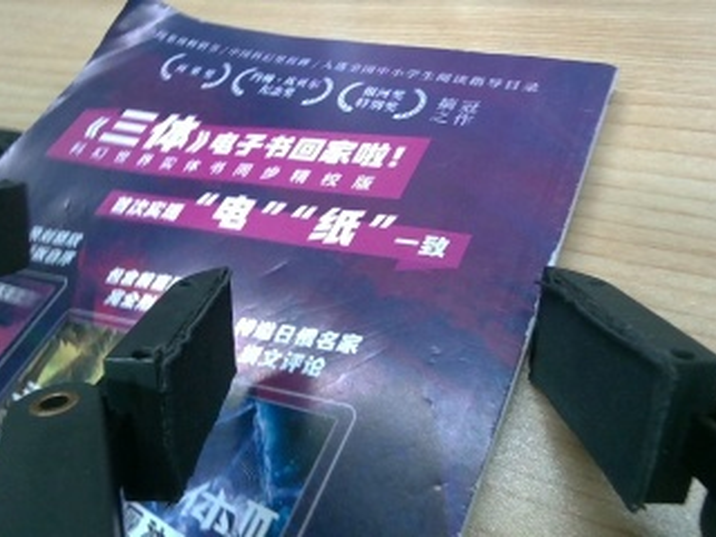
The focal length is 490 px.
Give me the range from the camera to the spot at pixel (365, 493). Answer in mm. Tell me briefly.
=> 91 millimetres, roughly.
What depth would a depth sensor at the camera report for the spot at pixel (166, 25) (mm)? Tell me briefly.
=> Estimated at 207 millimetres.
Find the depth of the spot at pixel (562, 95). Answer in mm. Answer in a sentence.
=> I'd say 138 millimetres.
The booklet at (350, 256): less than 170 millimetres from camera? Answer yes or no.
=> Yes.
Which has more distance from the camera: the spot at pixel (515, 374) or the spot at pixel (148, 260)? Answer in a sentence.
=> It would be the spot at pixel (148, 260).
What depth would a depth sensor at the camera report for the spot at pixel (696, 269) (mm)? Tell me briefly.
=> About 112 millimetres.
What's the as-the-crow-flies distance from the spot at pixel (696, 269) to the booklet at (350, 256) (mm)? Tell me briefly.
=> roughly 79 millimetres
